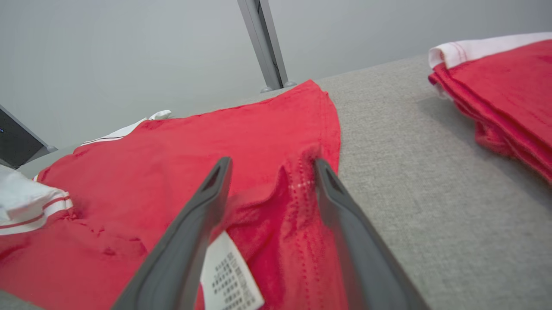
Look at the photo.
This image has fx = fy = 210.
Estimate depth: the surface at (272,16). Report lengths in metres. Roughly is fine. About 0.49 m.
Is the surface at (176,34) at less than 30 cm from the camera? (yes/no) no
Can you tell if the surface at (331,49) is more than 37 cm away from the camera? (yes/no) yes
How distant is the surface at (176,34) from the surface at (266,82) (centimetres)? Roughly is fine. About 26 cm.
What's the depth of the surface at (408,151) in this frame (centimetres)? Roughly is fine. Roughly 15 cm from the viewpoint.
